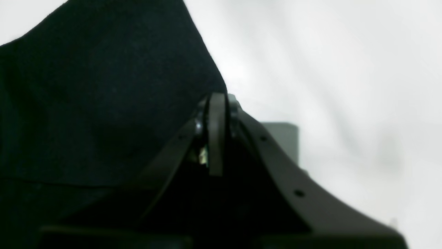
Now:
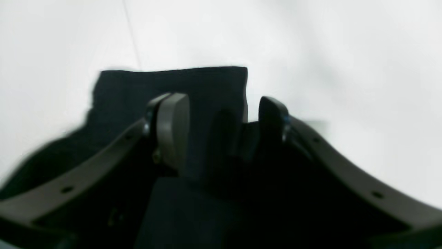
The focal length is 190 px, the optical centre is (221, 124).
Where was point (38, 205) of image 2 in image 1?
on the gripper
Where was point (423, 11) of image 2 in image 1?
out of view
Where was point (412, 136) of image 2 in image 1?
out of view
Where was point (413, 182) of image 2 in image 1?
out of view
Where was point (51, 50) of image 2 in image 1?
out of view
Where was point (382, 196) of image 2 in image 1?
on the gripper
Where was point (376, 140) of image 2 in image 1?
out of view
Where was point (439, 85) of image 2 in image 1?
out of view
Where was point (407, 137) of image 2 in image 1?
out of view
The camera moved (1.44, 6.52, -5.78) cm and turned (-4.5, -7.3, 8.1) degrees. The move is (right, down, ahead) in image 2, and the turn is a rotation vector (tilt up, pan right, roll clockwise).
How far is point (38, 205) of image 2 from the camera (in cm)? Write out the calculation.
Same point in image 1: it moves with the camera, so can't triangulate
Depth ≈ 4.8 cm
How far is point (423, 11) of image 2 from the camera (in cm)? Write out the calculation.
Same point in image 1: out of view, so can't triangulate
Depth ≈ 16.6 cm
